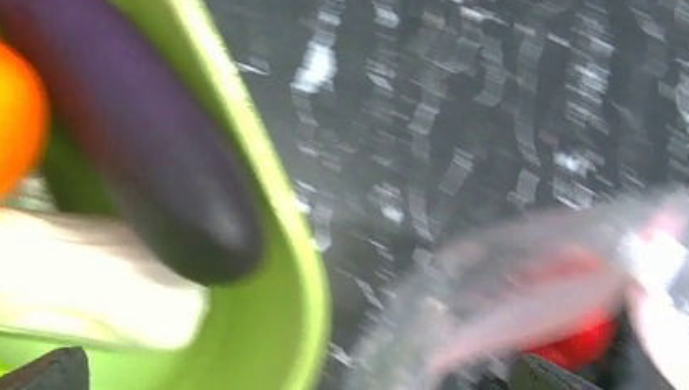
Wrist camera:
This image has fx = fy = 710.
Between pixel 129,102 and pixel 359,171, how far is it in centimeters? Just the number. 15.9
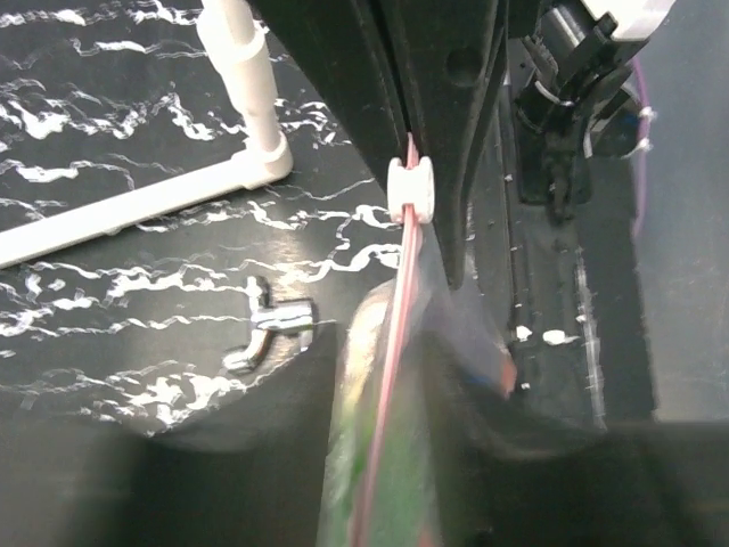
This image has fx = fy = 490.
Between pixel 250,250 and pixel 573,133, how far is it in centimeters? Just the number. 33.0
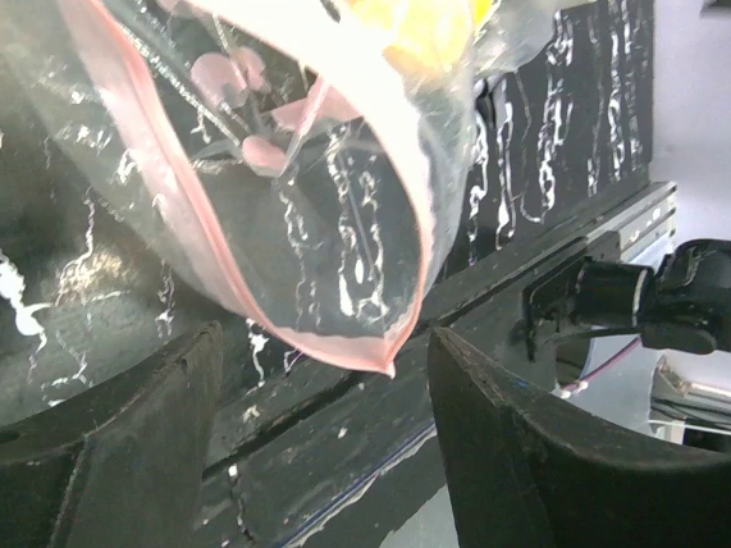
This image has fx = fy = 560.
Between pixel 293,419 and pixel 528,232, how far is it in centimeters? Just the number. 27.1
